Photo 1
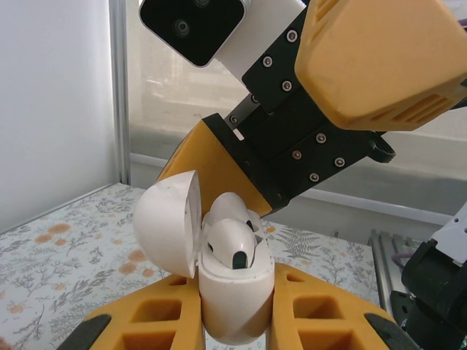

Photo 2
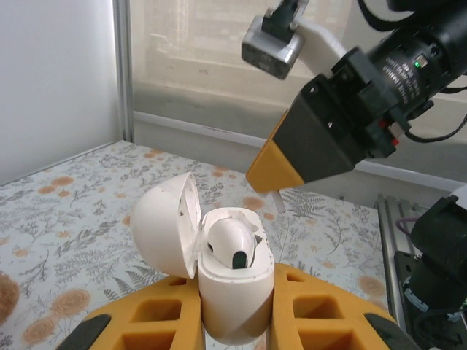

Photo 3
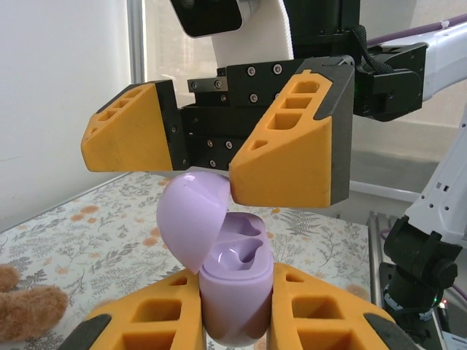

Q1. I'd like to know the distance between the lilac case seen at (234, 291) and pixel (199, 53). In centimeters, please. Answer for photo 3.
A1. 87.6 centimeters.

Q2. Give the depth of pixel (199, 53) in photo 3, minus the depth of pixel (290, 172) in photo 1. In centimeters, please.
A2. 69.5 centimeters.

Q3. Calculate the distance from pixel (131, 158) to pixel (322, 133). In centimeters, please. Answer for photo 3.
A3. 11.5 centimeters.

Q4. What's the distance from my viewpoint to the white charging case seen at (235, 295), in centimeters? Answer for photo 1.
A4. 6.7 centimeters.

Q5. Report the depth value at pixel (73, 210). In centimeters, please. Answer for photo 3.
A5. 68.7 centimeters.

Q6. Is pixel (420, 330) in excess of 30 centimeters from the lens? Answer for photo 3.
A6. Yep.

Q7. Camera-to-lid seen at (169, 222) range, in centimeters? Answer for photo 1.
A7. 7.1 centimeters.

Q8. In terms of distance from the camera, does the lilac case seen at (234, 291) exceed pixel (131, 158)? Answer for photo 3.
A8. Nope.

